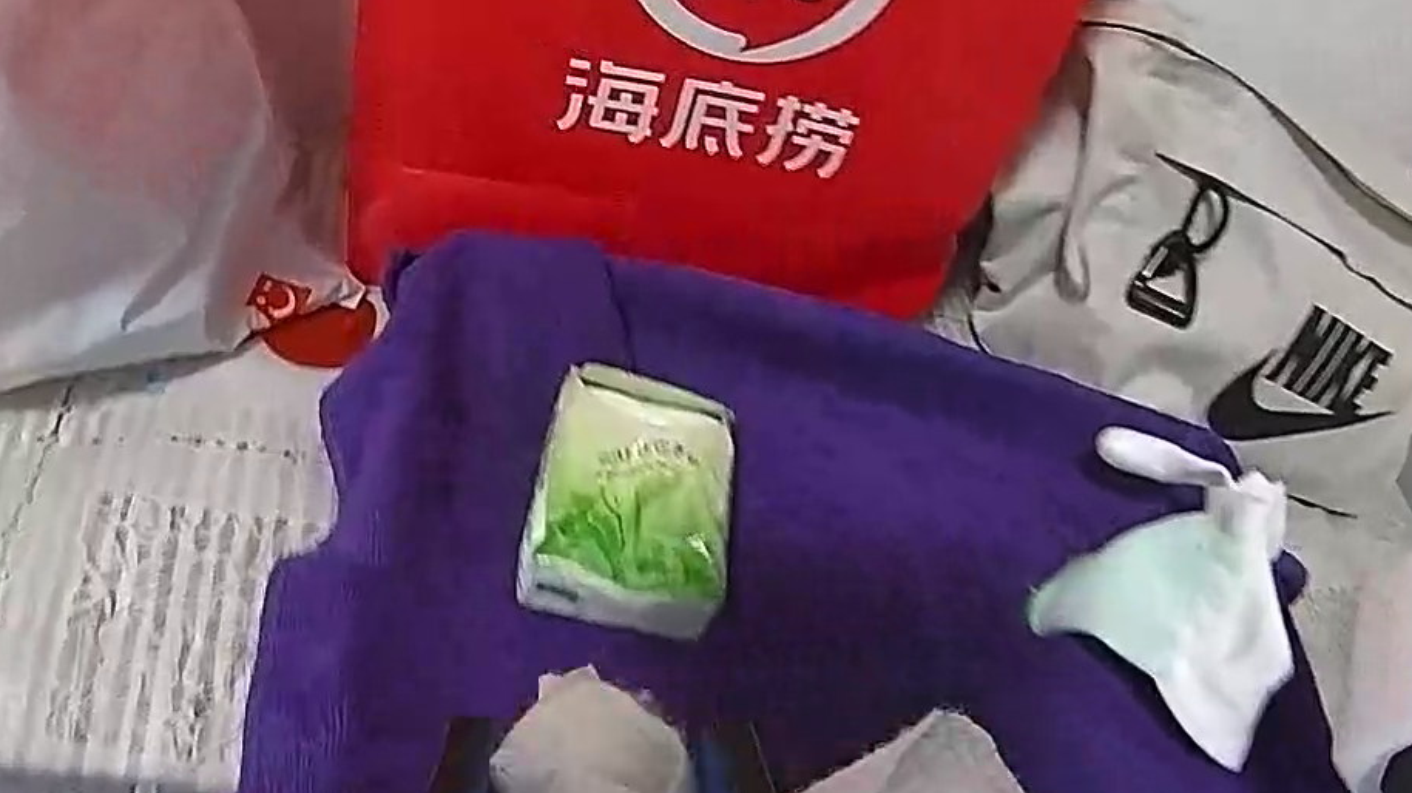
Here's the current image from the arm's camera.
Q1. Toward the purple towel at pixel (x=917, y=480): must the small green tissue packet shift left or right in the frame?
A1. Right

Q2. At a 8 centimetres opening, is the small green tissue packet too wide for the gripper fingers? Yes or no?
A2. No

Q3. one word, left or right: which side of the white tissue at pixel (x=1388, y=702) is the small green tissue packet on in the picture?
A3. Left

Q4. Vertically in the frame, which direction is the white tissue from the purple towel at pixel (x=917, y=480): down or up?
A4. Down

